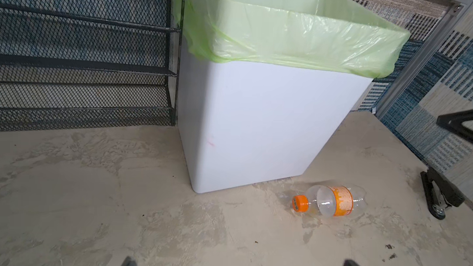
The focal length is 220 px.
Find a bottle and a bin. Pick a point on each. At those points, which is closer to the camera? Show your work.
Bottle: at (329, 201), depth ≈ 43.0 cm
Bin: at (285, 50), depth ≈ 25.2 cm
Depths: 25.2 < 43.0
Answer: bin
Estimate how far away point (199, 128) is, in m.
0.33
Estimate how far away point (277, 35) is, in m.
0.24
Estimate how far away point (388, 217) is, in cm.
50.2
